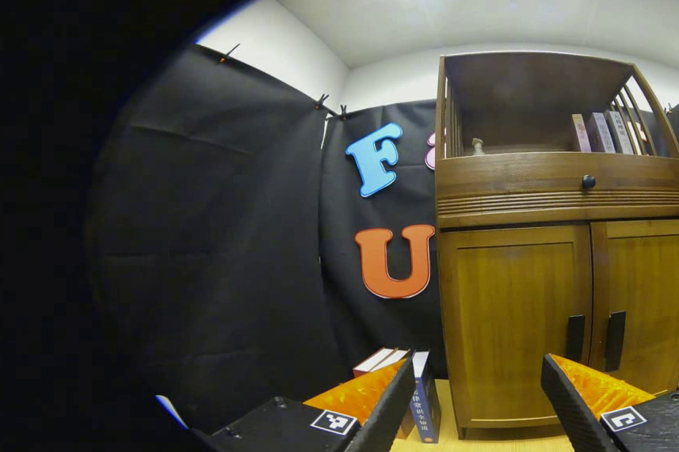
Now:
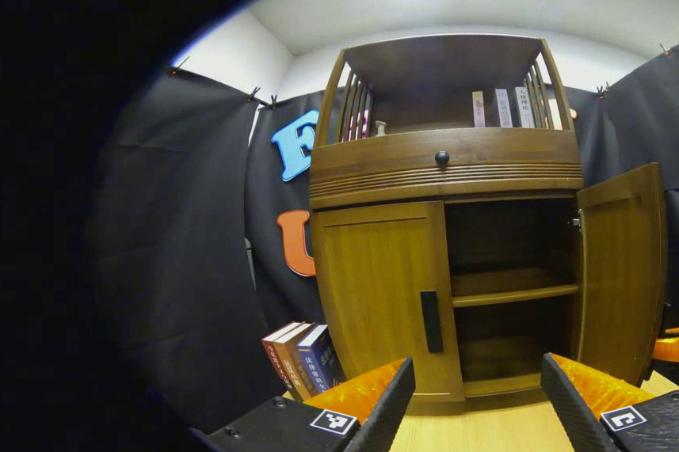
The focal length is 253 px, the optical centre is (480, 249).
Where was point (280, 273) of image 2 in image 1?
[356, 294]
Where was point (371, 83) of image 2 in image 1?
[463, 98]
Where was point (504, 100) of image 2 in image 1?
[603, 125]
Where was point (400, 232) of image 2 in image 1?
[546, 256]
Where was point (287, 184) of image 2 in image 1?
[366, 200]
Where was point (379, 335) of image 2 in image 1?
[509, 365]
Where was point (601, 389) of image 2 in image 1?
on the gripper
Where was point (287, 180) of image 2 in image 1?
[366, 196]
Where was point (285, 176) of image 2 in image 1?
[364, 192]
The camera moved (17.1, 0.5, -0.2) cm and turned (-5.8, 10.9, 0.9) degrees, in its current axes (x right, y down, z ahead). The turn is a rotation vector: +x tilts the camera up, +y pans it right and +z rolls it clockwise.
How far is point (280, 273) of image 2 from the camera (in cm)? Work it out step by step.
Same point in image 1: (356, 294)
Lens distortion: too large to triangulate
Depth ≈ 77.5 cm
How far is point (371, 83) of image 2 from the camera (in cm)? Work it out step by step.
Same point in image 1: (463, 98)
Lens distortion: too large to triangulate
Depth ≈ 59.5 cm
